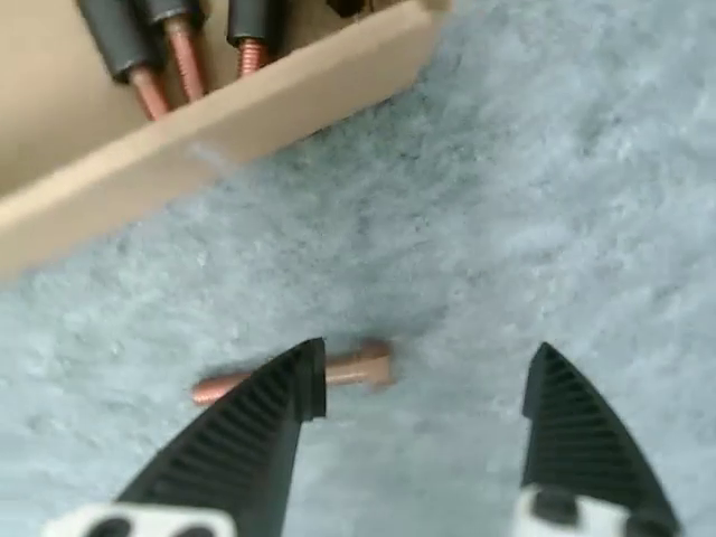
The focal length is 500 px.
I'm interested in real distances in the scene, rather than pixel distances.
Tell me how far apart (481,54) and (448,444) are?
139 mm

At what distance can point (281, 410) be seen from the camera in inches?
3.88

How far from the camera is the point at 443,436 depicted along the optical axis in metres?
0.188

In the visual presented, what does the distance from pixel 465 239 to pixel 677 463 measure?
4.46 inches

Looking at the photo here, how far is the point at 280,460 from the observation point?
9.2 centimetres

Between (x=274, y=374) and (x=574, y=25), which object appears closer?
(x=274, y=374)

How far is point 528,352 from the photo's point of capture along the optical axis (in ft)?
0.598

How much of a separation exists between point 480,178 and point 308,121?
0.208ft

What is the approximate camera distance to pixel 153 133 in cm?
11.1

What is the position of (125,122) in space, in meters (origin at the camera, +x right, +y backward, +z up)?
(-0.081, -0.179, 0.052)

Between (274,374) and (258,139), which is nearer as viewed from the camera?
(274,374)

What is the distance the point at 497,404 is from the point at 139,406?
0.135 m

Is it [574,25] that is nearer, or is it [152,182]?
[152,182]

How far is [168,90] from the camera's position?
176 mm

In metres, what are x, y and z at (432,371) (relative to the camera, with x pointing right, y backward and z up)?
(0.028, -0.185, -0.038)

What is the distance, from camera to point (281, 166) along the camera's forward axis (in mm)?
179

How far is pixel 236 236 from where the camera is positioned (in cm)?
18.3

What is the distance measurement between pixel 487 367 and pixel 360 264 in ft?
0.195

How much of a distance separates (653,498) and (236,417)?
7.0 centimetres

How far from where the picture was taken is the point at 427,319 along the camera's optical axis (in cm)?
18.3

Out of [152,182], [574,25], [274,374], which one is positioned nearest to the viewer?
[274,374]

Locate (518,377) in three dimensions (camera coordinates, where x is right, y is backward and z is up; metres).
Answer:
(0.059, -0.184, -0.039)

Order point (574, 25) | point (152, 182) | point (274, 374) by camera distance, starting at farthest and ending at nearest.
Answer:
point (574, 25)
point (152, 182)
point (274, 374)
